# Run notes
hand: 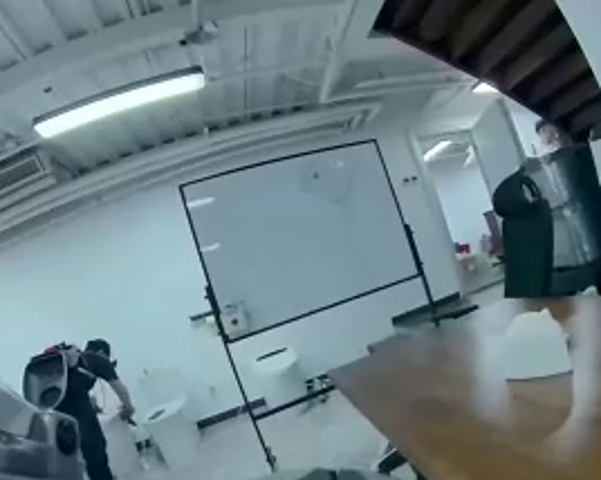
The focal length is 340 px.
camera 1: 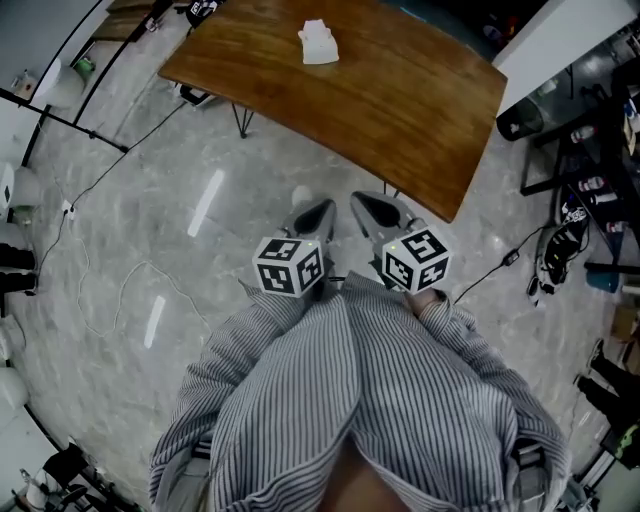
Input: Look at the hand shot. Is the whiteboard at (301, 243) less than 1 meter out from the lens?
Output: no
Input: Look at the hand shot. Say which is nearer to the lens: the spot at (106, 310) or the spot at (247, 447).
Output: It looks like the spot at (247, 447) is nearer.
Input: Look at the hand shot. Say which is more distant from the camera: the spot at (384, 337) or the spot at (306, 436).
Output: The spot at (384, 337) is further away.
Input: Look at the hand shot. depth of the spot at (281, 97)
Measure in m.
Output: Estimated at 3.42 meters.
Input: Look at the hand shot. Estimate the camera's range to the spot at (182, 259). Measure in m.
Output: Roughly 3.31 meters from the viewpoint.
